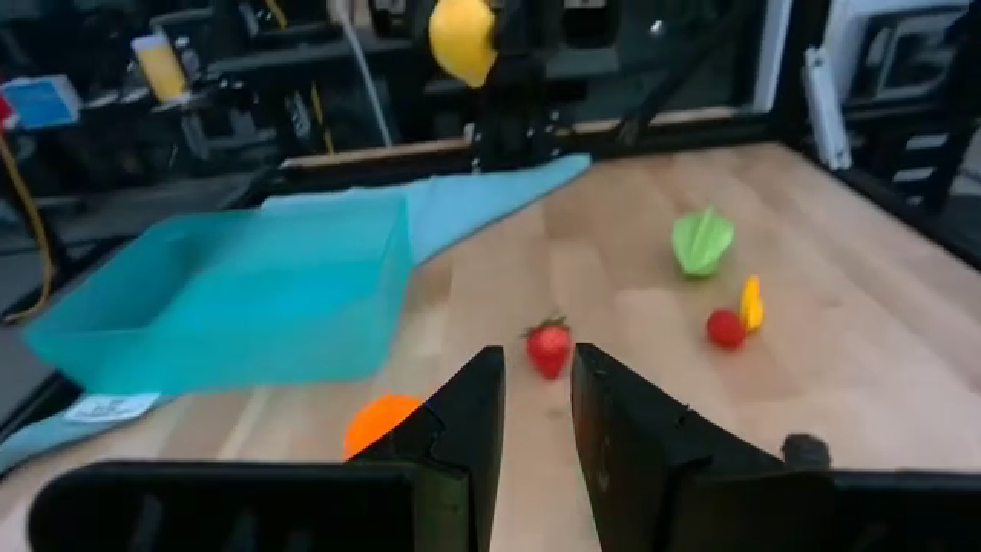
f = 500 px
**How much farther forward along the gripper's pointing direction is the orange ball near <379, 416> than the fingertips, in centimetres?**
About 13.7 cm.

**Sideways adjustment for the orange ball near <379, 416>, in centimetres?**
7.5 cm left.

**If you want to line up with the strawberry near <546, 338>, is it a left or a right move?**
Right.

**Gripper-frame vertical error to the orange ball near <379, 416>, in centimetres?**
10.9 cm down.

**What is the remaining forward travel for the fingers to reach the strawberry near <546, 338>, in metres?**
About 0.205 m.

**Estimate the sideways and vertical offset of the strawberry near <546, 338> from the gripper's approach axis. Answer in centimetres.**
2.4 cm right, 9.5 cm down.

